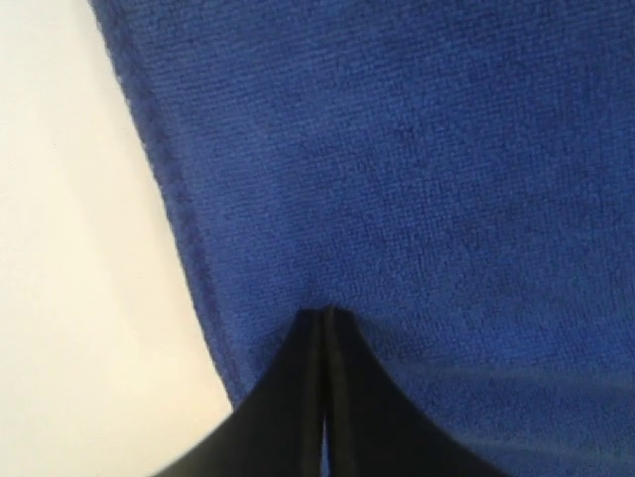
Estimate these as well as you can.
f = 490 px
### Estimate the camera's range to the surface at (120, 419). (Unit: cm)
14

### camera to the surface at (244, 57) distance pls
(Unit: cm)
10

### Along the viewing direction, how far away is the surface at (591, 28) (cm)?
9

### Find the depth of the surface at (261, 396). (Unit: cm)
8

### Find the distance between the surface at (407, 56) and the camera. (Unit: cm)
10

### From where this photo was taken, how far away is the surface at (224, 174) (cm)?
11

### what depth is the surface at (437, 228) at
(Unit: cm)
11

